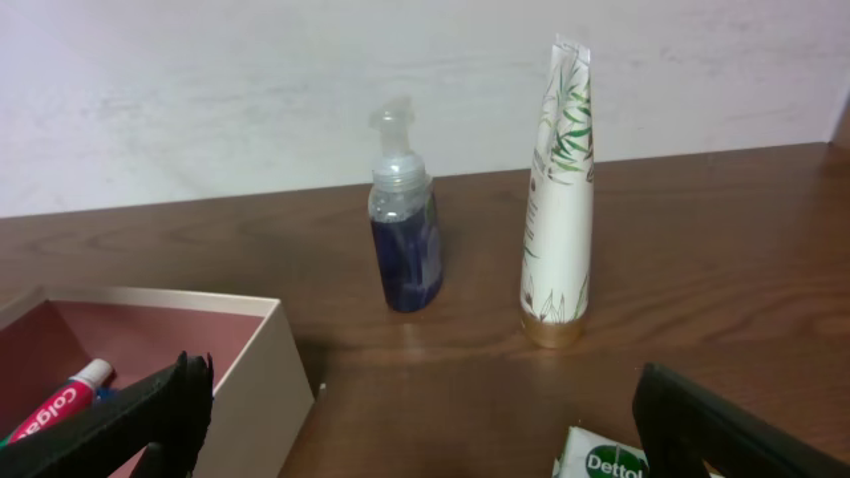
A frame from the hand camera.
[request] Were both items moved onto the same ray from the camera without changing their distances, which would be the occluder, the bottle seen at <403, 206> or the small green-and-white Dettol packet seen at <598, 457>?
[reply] the small green-and-white Dettol packet
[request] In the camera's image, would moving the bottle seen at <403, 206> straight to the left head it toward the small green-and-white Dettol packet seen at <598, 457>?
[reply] no
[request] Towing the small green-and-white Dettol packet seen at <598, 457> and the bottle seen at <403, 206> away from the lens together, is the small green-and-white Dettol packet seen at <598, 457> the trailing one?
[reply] yes
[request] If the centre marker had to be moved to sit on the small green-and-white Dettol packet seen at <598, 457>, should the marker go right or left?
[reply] right
